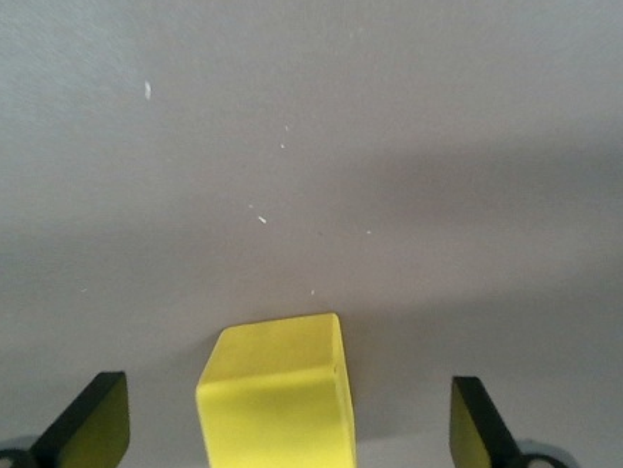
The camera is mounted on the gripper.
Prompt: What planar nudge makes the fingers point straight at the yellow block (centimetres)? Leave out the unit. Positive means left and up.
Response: (+0.7, -1.3)

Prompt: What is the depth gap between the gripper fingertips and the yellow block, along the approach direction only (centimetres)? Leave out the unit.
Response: 1.7

